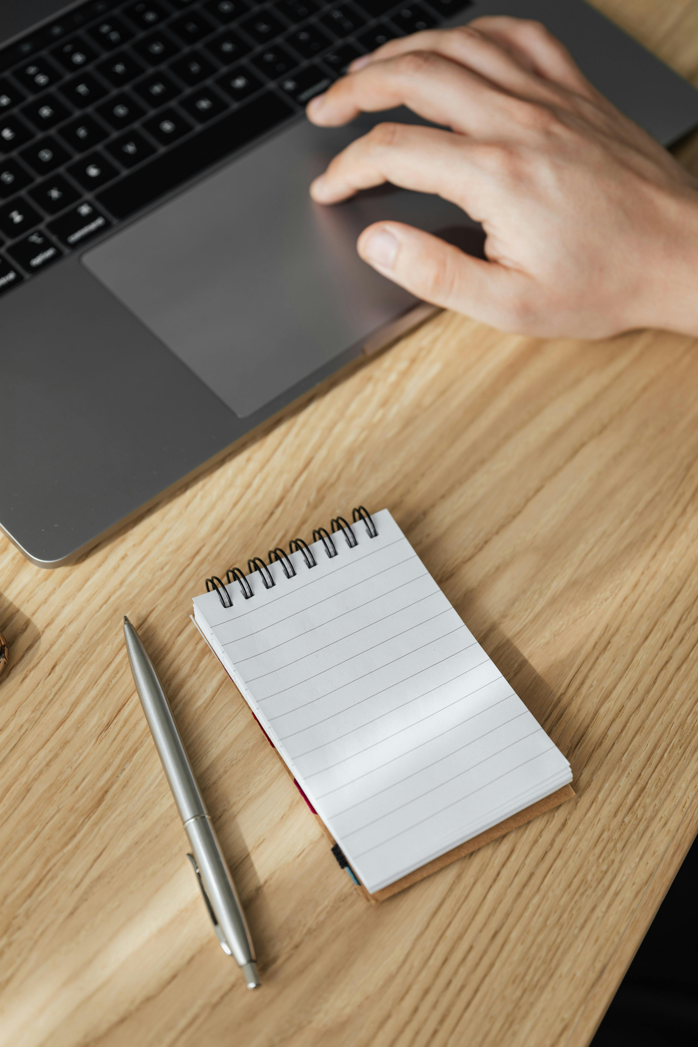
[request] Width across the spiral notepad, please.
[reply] The spiral notepad: about 3.0 in.
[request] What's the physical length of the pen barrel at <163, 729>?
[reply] around 2.7 in
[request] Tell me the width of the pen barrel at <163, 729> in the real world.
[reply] About 0.3 in across.
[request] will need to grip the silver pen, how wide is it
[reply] It measures about 0.3 in.
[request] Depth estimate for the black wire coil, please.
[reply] About 15.7 in from the camera.
